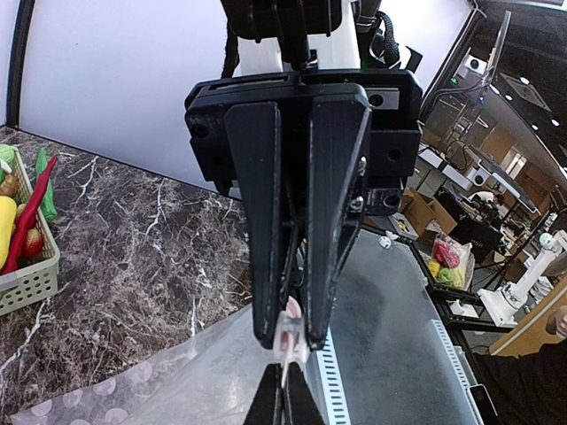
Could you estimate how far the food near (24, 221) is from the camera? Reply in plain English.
Estimated at 0.294 meters.

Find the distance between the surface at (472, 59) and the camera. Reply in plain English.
About 0.578 meters from the camera.

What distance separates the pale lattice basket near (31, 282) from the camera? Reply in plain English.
Estimated at 0.282 meters.

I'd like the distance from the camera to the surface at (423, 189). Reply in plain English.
Estimated at 3.855 meters.

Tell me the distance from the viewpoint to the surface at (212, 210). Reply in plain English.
Its depth is about 0.652 meters.

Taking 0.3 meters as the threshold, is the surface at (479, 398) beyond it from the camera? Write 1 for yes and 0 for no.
1

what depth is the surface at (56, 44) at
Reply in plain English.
Approximately 0.513 meters.

